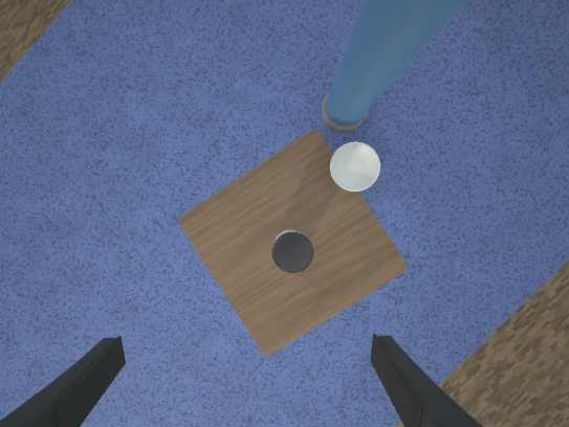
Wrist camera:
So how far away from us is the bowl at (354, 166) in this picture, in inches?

Approx. 20.4 inches

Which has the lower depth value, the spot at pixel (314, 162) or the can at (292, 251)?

The can at (292, 251)

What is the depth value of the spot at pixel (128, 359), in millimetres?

Approx. 491 millimetres

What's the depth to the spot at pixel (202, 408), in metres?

Approx. 0.490 metres

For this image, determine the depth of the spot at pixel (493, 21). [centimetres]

Approx. 54.3 centimetres

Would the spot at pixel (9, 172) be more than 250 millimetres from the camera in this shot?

Yes

